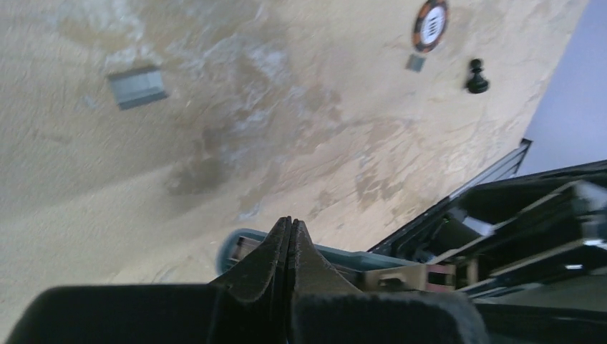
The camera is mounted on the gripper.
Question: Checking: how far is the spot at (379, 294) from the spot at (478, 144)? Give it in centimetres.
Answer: 46.7 centimeters

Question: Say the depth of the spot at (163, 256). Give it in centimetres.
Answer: 18.5 centimeters

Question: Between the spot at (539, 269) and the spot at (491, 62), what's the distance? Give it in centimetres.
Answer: 33.6 centimeters

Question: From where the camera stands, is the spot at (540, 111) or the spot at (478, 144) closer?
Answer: The spot at (478, 144)

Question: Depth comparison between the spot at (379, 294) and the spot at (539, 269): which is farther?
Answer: The spot at (539, 269)

